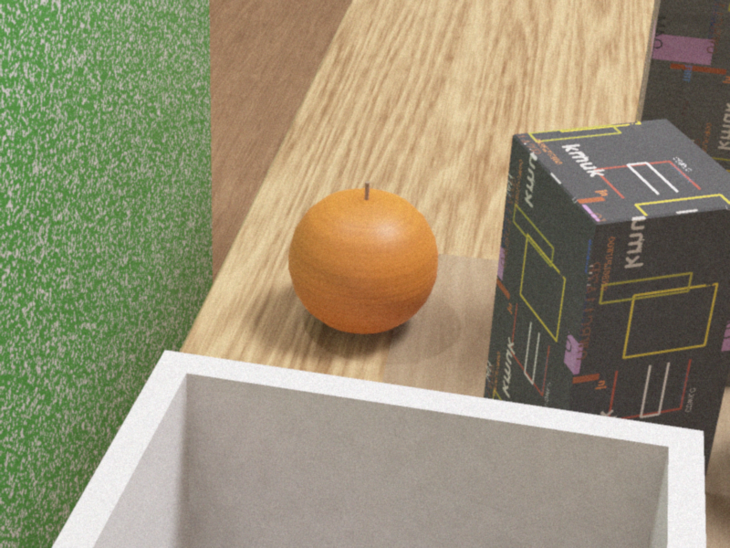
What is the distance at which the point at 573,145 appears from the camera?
1.814 feet

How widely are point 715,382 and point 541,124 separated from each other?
1.554 feet

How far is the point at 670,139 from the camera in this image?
22.13 inches

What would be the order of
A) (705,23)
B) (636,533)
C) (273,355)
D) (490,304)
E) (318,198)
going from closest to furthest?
(636,533), (705,23), (273,355), (490,304), (318,198)

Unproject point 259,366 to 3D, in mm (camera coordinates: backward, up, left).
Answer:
(-521, -35, 39)

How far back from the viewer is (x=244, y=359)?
0.736 meters

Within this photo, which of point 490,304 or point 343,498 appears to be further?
point 490,304

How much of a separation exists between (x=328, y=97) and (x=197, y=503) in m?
0.534

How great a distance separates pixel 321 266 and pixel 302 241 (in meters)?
0.020

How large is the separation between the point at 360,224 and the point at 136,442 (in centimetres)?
26.7

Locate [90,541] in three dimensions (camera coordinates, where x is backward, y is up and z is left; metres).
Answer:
(-0.436, -0.083, 0.085)

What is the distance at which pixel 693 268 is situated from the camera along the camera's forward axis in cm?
52.4

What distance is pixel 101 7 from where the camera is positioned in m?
1.326

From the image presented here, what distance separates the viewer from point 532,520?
0.519m

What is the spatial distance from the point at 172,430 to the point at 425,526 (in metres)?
0.103

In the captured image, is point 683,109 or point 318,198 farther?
point 318,198

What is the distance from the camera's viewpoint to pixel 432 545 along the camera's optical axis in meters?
0.535

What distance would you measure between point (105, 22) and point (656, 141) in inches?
34.78

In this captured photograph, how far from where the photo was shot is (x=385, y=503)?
20.82 inches

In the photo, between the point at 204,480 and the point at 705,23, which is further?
the point at 705,23

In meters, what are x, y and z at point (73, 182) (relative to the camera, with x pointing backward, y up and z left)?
(-1.305, 0.086, 0.272)

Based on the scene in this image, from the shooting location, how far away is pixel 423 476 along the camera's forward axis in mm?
519

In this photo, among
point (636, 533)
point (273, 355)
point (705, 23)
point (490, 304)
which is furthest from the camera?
point (490, 304)
